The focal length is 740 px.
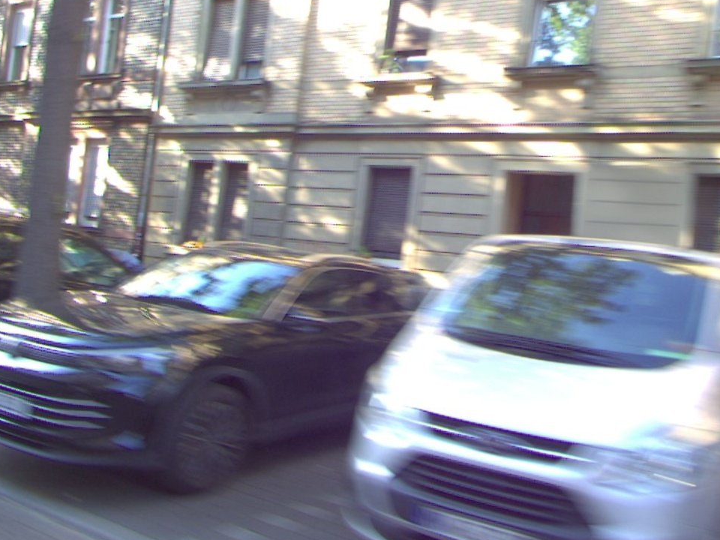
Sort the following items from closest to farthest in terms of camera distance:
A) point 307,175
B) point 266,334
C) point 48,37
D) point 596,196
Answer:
point 266,334
point 48,37
point 596,196
point 307,175

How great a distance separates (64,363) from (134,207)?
13208mm

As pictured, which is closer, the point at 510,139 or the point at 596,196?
the point at 596,196

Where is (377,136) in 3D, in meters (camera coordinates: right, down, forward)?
(0.35, -2.36, 13.76)

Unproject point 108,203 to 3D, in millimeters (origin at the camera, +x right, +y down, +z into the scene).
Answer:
(-5709, -1448, 17743)

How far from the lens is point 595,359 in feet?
11.7

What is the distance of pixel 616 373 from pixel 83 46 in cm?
610

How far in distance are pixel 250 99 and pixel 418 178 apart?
14.6ft

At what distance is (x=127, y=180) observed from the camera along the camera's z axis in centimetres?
1748

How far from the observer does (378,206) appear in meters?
13.9

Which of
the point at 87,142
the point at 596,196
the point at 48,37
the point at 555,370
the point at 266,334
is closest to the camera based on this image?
the point at 555,370

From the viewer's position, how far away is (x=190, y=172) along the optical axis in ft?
54.1

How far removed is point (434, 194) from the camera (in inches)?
512

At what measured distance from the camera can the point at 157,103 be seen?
17.2 m

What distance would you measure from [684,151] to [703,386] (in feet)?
26.9

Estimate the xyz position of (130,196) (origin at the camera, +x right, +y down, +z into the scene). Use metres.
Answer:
(-5.08, -1.57, 17.31)

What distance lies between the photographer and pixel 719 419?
11.0 ft

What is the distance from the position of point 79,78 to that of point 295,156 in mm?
7578

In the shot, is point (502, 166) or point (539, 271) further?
point (502, 166)

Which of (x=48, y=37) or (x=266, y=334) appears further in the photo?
(x=48, y=37)

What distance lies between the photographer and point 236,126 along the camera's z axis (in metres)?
15.5

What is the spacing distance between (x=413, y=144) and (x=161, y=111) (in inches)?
262

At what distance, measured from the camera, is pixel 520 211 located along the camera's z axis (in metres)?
13.1
